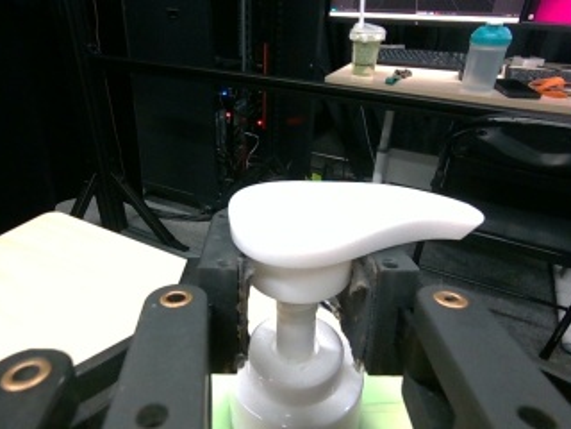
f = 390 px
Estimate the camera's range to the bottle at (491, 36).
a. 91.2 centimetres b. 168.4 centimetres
a. 91.2 centimetres
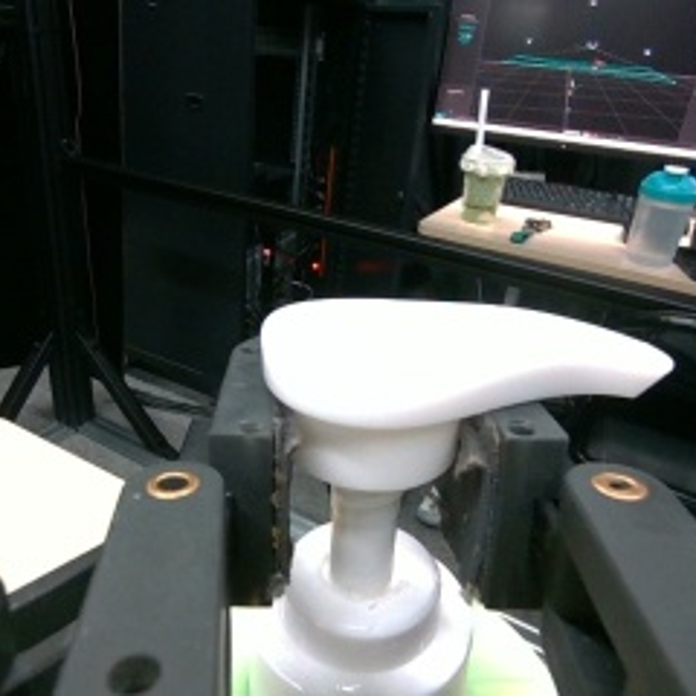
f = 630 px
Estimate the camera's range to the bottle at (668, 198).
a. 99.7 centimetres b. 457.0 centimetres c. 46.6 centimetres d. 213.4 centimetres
a. 99.7 centimetres
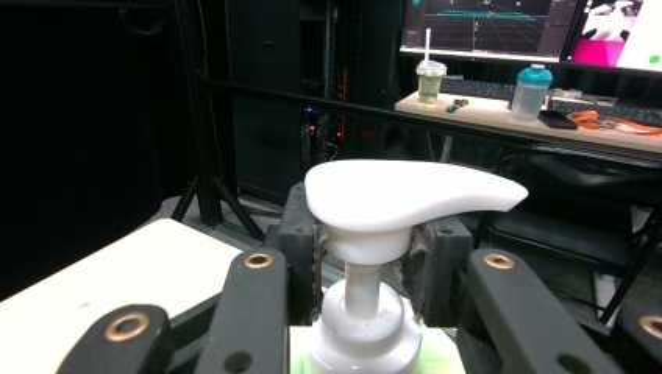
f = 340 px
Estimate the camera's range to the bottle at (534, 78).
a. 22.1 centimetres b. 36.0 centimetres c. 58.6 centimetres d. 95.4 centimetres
d. 95.4 centimetres
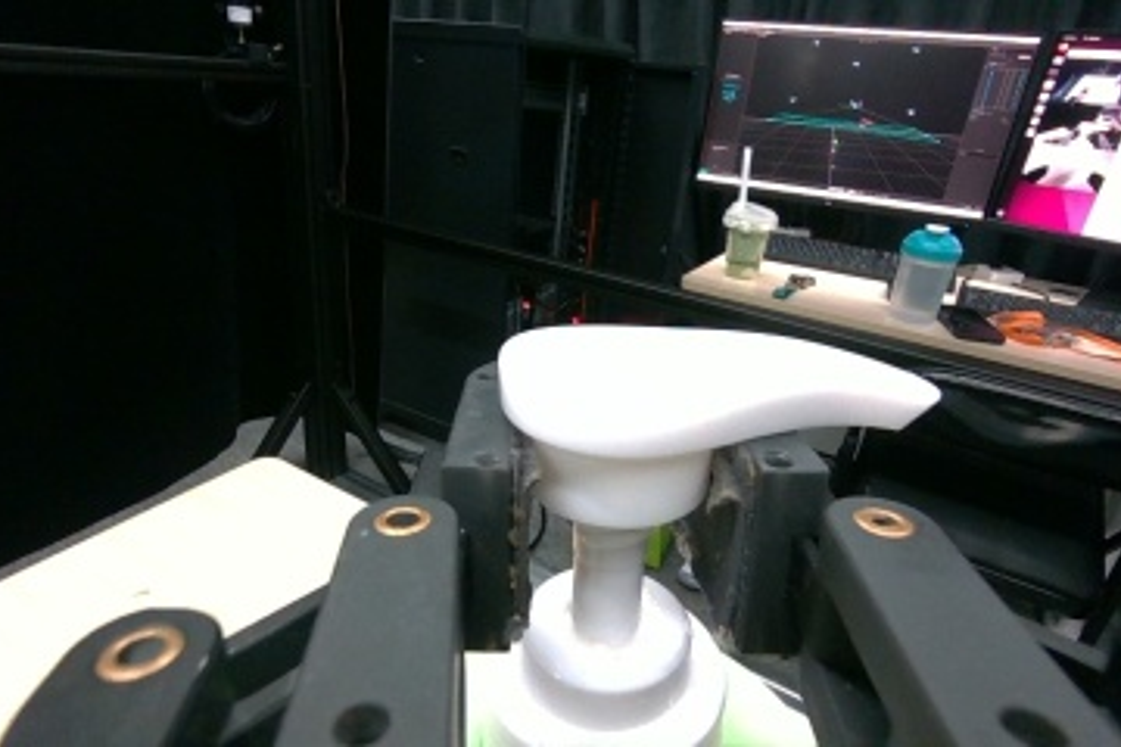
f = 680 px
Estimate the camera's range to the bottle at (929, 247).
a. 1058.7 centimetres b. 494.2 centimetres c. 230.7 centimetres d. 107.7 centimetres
d. 107.7 centimetres
